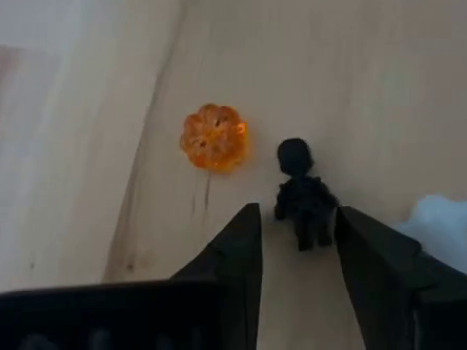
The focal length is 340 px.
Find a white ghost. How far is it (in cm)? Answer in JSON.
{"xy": [441, 229], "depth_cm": 10.5}
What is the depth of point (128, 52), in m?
0.136
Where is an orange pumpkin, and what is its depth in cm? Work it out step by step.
Location: (214, 138)
Edge pixels: (181, 138), (248, 138)
Size in the image = 248 − 181 = 67 px
Physical size ≈ 2.3 cm
Depth = focal length × physical size ÷ size in the image = 340 × 2.3 ÷ 67 = 11.7 cm
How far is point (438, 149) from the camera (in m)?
0.111
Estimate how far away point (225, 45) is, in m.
0.130
